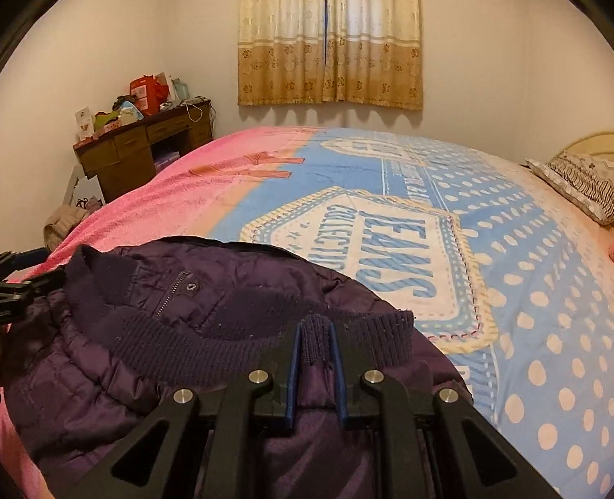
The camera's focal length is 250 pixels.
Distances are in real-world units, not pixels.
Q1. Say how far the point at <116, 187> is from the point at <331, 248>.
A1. 1439 mm.

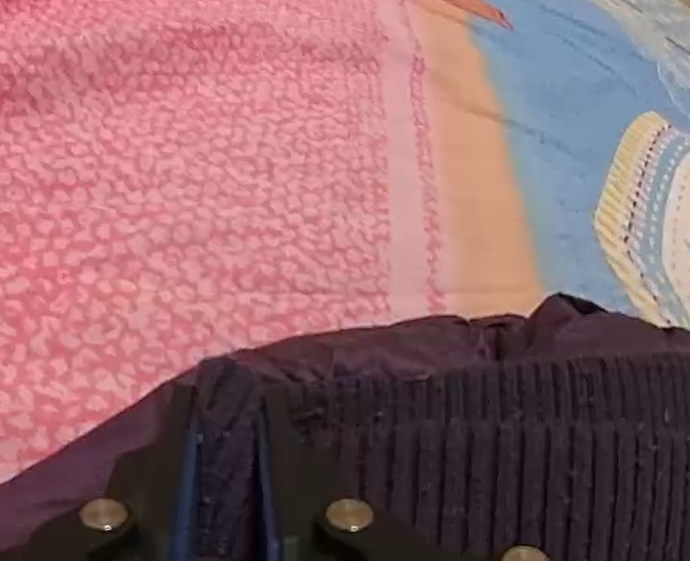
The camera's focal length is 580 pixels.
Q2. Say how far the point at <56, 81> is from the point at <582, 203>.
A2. 212 mm.

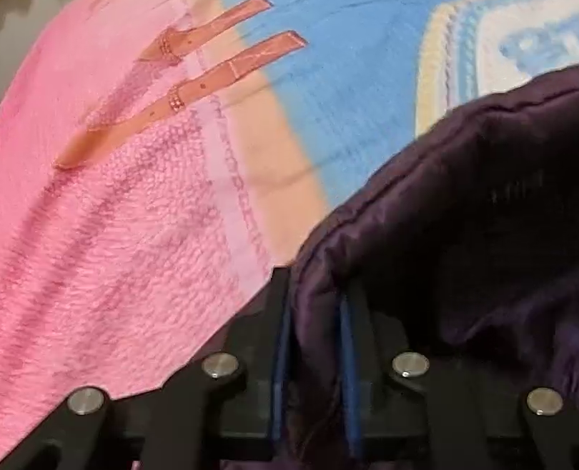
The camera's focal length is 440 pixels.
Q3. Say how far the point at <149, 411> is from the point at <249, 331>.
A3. 28 mm.

